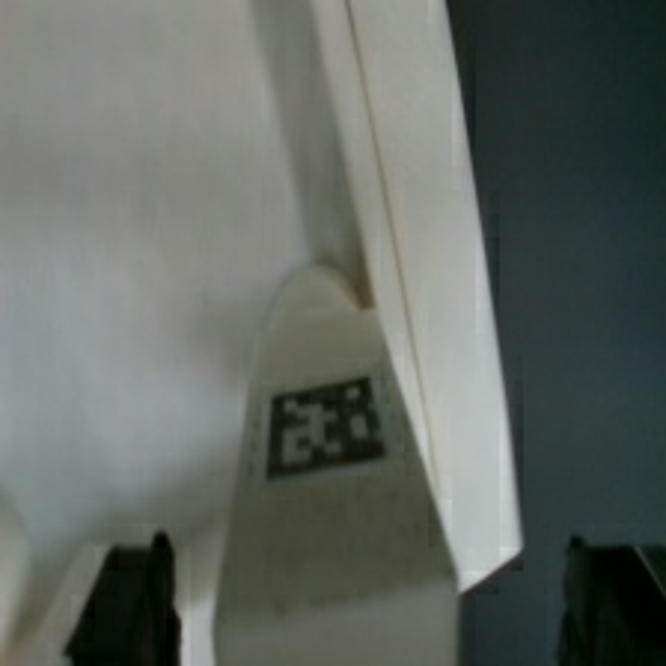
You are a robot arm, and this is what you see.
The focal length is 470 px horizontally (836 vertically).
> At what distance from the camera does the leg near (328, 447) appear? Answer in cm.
Approximately 7.8 cm
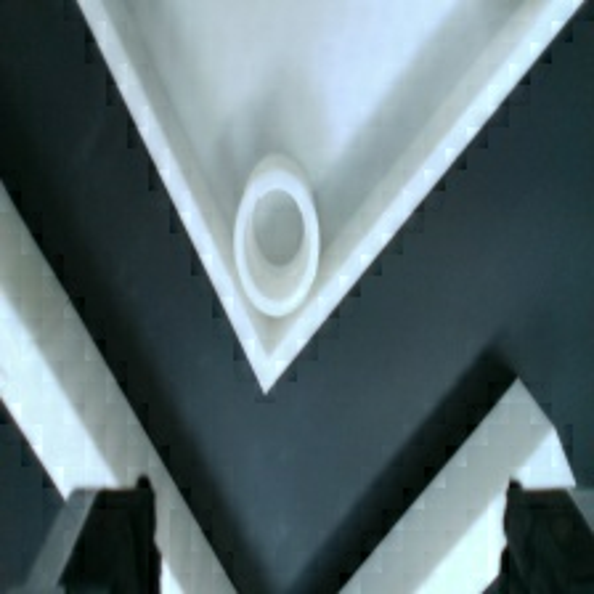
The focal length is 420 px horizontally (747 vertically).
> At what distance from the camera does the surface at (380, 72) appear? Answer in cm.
Approximately 17.6 cm
